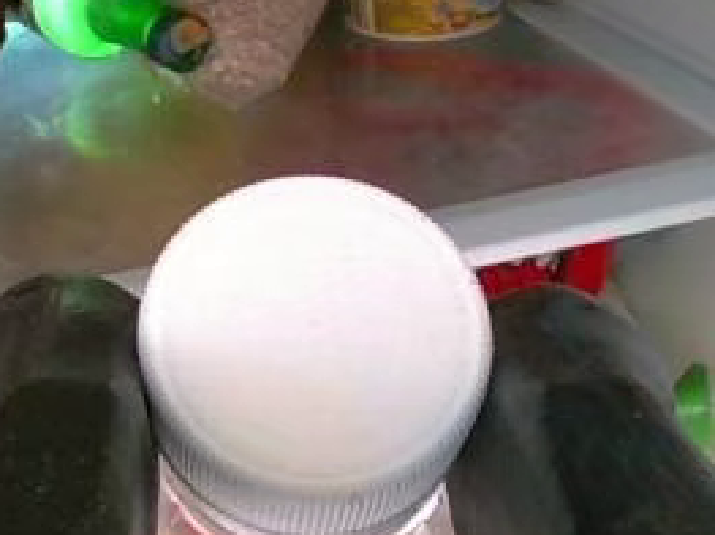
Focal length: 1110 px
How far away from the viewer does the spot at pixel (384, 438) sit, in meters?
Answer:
About 0.087 meters.
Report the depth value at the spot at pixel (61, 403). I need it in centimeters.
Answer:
About 8.0 centimeters.
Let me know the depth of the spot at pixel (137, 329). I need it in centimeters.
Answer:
About 9.5 centimeters.
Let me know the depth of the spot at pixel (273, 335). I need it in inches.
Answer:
About 3.5 inches.
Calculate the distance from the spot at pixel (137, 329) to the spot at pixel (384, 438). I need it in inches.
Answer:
About 0.9 inches.
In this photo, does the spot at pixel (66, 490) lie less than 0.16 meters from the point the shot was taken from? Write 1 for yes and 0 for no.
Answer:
1
